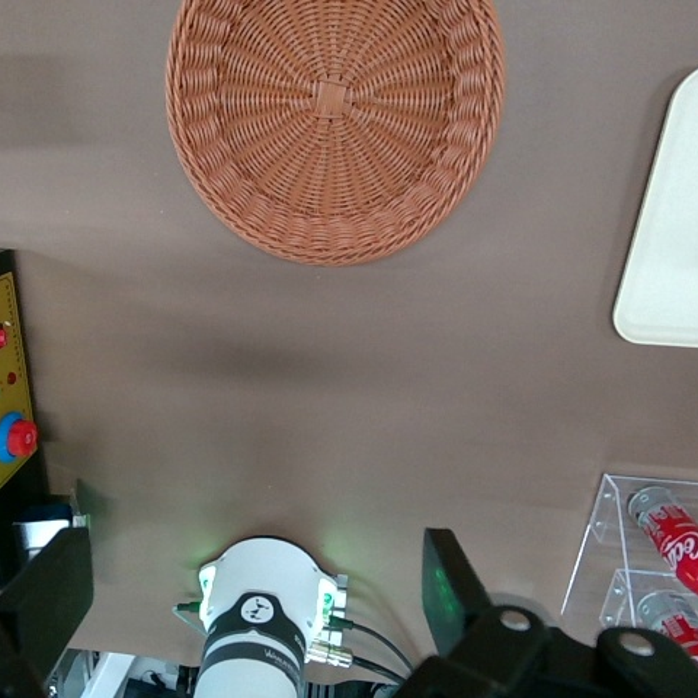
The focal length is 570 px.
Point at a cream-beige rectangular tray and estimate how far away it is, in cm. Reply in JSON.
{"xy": [692, 290], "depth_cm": 57.4}
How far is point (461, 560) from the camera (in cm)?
13.0
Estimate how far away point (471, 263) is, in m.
0.583
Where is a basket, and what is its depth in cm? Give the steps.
Location: (333, 122)
Edges: (172, 133), (495, 133)
Span in the image = 495 - 172 = 323 px
True span ~ 28.6 cm
Distance = focal length * true span / span in the image = 570 * 28.6 / 323 = 50.5 cm
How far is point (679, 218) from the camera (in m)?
0.548
